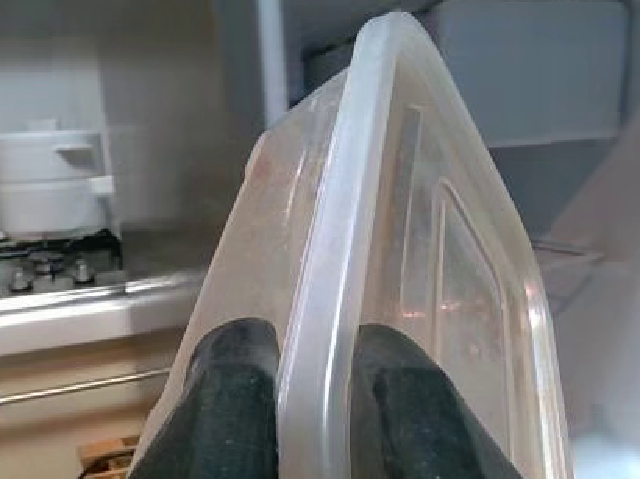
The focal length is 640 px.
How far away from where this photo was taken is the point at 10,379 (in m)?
0.686

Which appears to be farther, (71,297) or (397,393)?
(71,297)

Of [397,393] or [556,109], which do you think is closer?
[397,393]

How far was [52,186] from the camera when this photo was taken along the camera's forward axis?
96.2 centimetres

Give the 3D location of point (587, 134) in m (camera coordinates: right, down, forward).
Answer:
(0.221, -0.086, 0.560)

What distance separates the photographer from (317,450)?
74 millimetres

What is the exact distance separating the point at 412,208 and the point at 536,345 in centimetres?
9.0

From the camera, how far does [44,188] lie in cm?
95.8

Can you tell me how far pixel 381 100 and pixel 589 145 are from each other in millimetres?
534

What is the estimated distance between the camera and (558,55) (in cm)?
52.4

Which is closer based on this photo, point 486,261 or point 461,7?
point 486,261

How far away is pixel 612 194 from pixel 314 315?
0.571m

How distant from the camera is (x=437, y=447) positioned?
2.54 inches

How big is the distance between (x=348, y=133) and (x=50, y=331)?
2.174 ft

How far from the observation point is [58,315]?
0.703m

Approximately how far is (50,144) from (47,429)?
456 mm

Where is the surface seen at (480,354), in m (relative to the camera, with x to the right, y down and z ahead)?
(0.048, 0.035, 0.196)

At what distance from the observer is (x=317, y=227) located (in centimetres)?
10.2

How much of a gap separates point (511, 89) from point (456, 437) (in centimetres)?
48.5

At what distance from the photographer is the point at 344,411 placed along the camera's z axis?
0.078m

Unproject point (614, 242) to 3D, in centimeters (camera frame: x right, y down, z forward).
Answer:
(26.1, 0.4, 59.7)

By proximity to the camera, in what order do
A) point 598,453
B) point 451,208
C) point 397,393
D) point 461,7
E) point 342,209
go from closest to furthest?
point 397,393, point 342,209, point 451,208, point 461,7, point 598,453

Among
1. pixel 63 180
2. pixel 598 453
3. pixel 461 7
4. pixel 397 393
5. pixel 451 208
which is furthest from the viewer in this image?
pixel 63 180
